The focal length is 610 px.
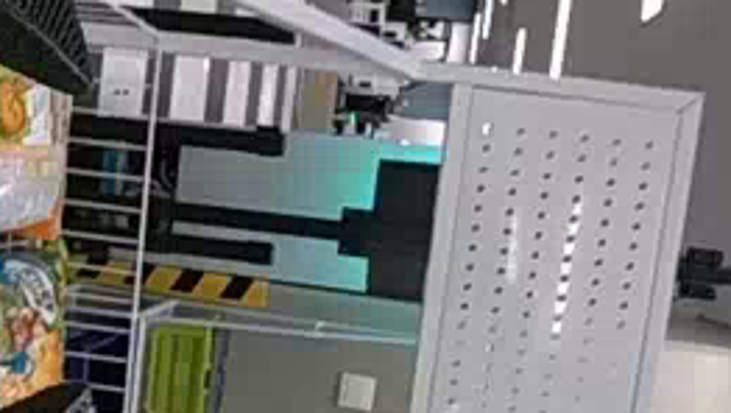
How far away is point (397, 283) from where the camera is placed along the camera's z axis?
146.8 centimetres

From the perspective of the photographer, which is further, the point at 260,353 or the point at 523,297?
the point at 260,353

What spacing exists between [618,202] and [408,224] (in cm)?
93.1

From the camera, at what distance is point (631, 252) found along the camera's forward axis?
1.621 ft

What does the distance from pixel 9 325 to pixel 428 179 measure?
1.191m

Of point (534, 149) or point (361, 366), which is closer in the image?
point (534, 149)

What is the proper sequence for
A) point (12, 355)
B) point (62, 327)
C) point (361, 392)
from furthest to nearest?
1. point (361, 392)
2. point (62, 327)
3. point (12, 355)

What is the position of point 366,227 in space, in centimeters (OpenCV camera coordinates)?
(0.1, 5.0, 140.8)

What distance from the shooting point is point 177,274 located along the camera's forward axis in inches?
87.84

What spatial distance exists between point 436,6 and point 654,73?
19.942 ft

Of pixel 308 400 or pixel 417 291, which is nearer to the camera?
pixel 417 291

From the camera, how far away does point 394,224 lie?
1413mm

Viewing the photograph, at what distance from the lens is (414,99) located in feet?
32.562

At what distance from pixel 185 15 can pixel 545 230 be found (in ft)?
4.775

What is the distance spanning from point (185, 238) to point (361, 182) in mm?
711

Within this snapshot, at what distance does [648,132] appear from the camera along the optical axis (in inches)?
19.38

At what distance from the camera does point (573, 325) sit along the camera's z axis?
0.497 meters

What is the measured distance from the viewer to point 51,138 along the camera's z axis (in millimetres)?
421

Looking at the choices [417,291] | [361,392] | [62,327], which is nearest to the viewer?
[62,327]

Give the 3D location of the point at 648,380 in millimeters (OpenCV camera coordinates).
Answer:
(230, 143, 499)

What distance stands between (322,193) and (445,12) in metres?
8.032

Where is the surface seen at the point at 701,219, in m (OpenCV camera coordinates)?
(1.640, 0.065, 3.053)

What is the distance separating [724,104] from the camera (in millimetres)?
3057
